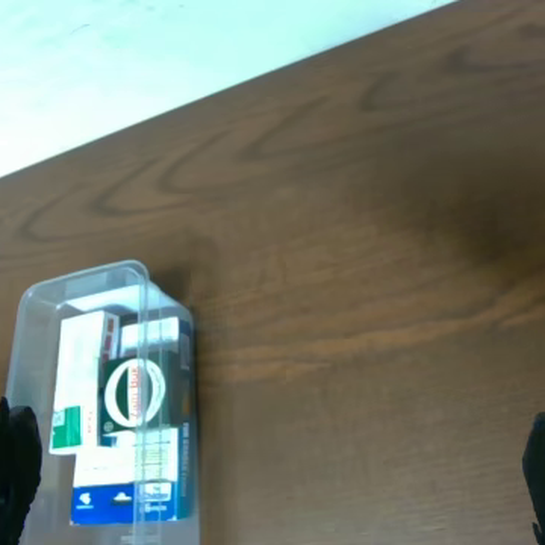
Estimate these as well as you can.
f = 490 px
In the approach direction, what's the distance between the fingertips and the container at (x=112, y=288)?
Around 315 mm to go.
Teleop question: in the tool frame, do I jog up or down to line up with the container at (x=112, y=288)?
It's down in the gripper's frame.
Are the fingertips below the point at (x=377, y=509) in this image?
No.
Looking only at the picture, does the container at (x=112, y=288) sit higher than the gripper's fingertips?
Yes.
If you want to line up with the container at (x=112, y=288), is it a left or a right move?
Hmm, left.
